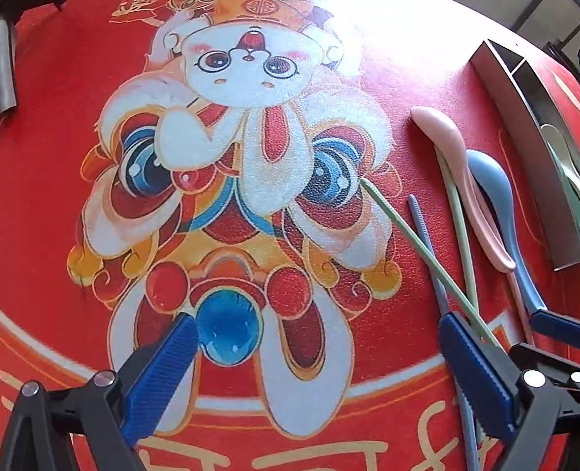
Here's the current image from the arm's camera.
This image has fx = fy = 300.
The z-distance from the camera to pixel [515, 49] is 349 mm.
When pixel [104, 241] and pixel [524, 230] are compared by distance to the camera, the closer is pixel [104, 241].
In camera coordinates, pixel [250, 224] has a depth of 169 mm.
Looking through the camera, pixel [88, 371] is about 126 mm away.
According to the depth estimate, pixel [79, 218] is 153 mm from the camera.
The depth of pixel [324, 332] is 155 mm.
